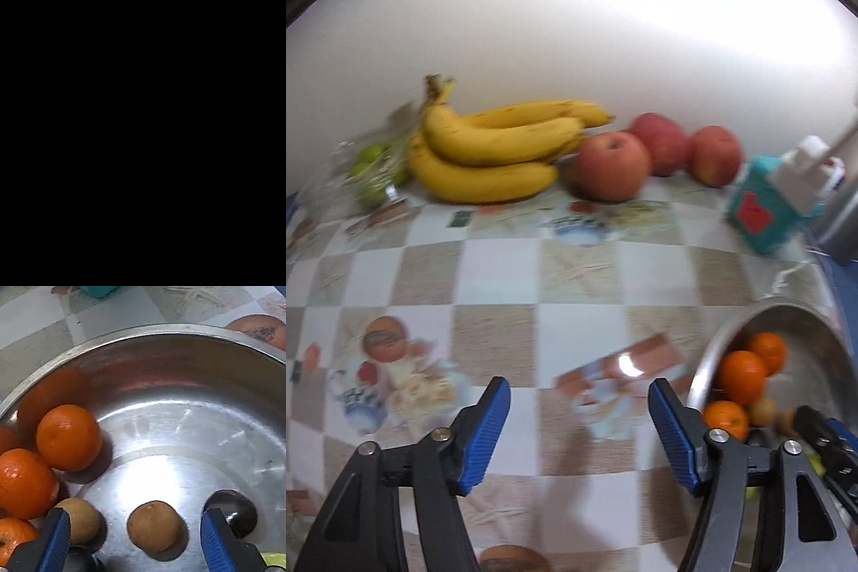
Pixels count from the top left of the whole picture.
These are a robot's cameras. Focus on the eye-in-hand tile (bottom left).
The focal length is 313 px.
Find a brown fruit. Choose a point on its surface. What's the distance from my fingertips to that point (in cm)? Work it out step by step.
Where the fingertips would meet: at (135, 521), depth ≈ 12.9 cm
Brown fruit: at (153, 526), depth ≈ 14.3 cm
Ahead = object depth − fingertip depth = 14.3 − 12.9 = 1.4 cm
Right of the fingertips ≈ 0.9 cm
Down from the fingertips ≈ 0.6 cm
Total distance = √(ahead² + right² + down²) = √(1.4² + 0.9² + 0.6²) = 1.8 cm
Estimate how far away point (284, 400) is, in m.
0.151
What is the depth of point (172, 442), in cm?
17.7
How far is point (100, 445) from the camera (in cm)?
17.1
